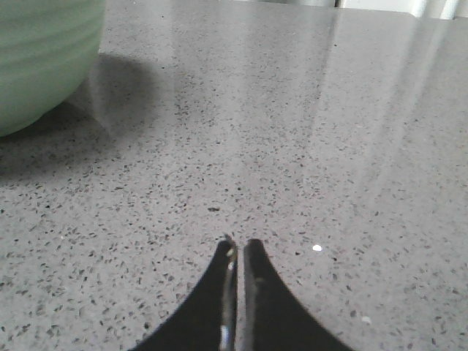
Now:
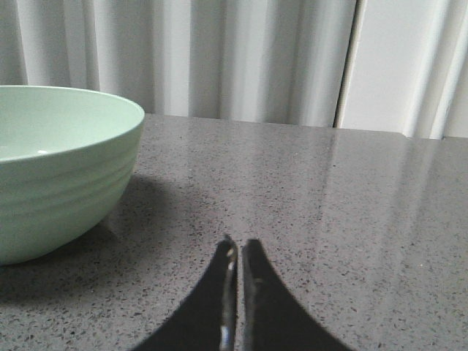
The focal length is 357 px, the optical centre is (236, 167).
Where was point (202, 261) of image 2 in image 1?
[188, 139]
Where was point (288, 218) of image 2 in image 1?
[283, 97]
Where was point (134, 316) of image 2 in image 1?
[116, 190]
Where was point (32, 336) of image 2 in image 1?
[2, 211]
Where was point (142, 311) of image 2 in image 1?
[124, 186]
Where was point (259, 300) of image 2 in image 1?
on the gripper
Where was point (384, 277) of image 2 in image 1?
[384, 152]
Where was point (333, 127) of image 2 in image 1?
[335, 7]
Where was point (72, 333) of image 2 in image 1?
[47, 206]
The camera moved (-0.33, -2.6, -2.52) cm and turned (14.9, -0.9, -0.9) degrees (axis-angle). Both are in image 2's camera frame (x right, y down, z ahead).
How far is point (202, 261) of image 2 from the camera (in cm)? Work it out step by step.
In image 1: (188, 139)
Lens distortion: small
Corrected for the turn = (188, 139) rotated by (-14.9, 0.9, 0.9) degrees = (193, 232)
Shift in y = 232 - 261 = -29 px
Pixels from centre = 232 - 167 = 65 px
Depth = (focal length * move down - pixels from centre * move ahead) / shift = (357 * (-2.6) - 65 * (-2.52)) / (-29) = (-928.2 - (-163.8)) / (-29) = -764.4 / (-29) = 26.4 cm
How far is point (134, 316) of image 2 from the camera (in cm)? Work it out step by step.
In image 1: (116, 190)
Lens distortion: small
Corrected for the turn = (116, 190) rotated by (-14.9, 0.9, 0.9) degrees = (115, 285)
Shift in y = 285 - 316 = -31 px
Pixels from centre = 285 - 167 = 118 px
Depth = (focal length * move down - pixels from centre * move ahead) / shift = (357 * (-2.6) - 118 * (-2.52)) / (-31) = (-928.2 - (-297.36)) / (-31) = -630.84 / (-31) = 20.3 cm
